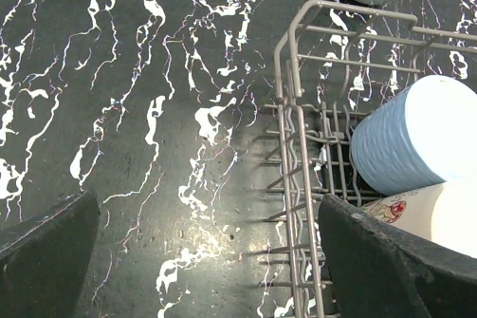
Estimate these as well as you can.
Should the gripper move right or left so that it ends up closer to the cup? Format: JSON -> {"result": "right"}
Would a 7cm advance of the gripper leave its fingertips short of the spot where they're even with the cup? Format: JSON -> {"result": true}
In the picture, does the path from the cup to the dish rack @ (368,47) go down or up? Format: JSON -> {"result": "up"}
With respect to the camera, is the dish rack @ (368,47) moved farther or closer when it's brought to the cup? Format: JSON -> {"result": "closer"}
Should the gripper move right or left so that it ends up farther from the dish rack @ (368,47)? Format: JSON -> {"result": "left"}
